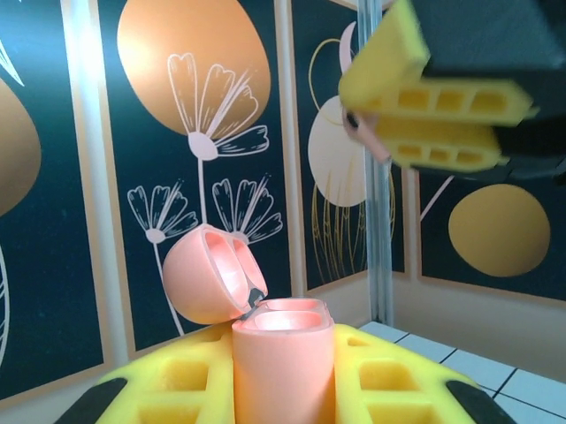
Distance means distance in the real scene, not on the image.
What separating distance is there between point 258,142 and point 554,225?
1.771 feet

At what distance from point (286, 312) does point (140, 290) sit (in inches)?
19.02

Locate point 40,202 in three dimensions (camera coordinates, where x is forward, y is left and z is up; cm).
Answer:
(42.7, 29.7, 1.4)

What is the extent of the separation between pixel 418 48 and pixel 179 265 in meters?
0.098

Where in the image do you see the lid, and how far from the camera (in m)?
(205, 278), 0.067 m

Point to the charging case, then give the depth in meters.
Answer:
[283, 367], 0.063 meters

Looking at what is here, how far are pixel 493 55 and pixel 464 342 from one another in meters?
0.774

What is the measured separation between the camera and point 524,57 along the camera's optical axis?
97mm

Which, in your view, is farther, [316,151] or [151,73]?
[316,151]

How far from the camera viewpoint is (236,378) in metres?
0.066

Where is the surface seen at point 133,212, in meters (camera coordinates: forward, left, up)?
(0.499, 0.212, 0.002)

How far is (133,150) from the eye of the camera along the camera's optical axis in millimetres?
496

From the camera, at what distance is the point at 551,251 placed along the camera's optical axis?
609 mm

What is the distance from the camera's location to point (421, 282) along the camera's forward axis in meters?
0.800

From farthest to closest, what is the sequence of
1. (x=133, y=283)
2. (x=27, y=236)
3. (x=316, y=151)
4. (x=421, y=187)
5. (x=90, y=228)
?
(x=421, y=187) > (x=316, y=151) > (x=133, y=283) > (x=90, y=228) > (x=27, y=236)

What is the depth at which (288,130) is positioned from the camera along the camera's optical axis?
68.3 cm

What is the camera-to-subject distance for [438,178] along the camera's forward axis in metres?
0.750

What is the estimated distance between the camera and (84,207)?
458 millimetres

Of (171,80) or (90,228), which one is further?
(171,80)
